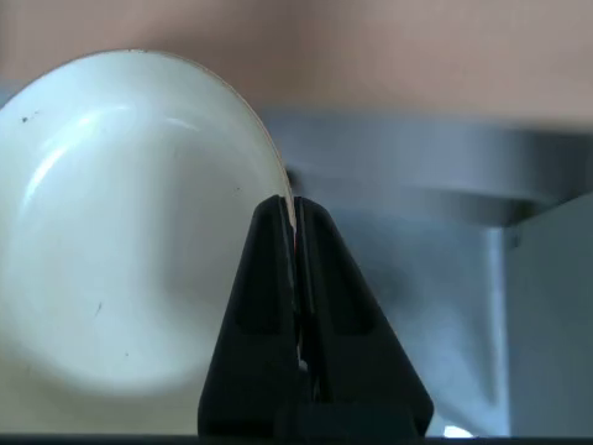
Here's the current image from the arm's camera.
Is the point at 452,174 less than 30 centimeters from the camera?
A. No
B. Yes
A
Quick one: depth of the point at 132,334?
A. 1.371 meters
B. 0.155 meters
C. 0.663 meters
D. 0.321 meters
B
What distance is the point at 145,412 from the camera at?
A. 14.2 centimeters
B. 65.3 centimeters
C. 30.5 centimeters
A
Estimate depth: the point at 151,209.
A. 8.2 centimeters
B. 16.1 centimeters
B
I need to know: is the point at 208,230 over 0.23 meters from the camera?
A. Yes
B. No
B
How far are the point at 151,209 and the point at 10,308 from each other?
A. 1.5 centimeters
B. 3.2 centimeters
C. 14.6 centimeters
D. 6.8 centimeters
D
